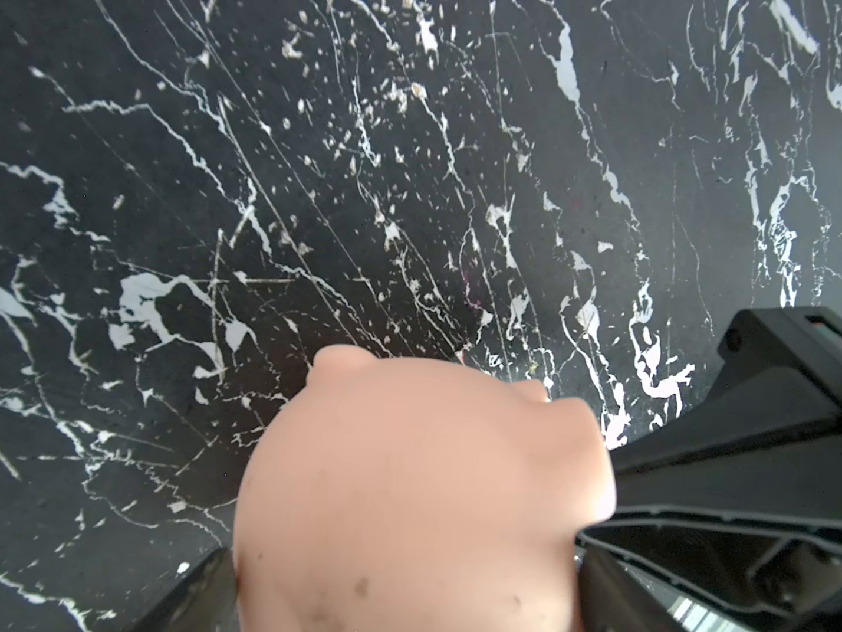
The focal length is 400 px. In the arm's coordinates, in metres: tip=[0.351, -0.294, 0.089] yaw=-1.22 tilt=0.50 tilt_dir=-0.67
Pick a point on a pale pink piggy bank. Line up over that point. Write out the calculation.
Pale pink piggy bank: at (424, 482)
Spot straight below the gripper: (410, 571)
Error right in the picture ~ -0.001 m
Error up in the picture ~ 0.026 m
Picture right, in the arm's axes = (cos(yaw), sin(yaw)) = (cos(-1.22), sin(-1.22)) = (0.344, -0.939)
Picture up, in the arm's axes = (-sin(yaw), cos(yaw)) = (0.939, 0.344)
Move = error right * picture right + error up * picture up = -0.001 * (0.344, -0.939) + 0.026 * (0.939, 0.344) = (0.024, 0.010) m
Goal = tip + move = (0.351, -0.294) + (0.024, 0.010) = (0.375, -0.284) m
Length of the move = sqrt(0.024**2 + 0.010**2) = 0.026 m
Already lined up (within 0.02 m)? 0.026 >= 0.02, so no
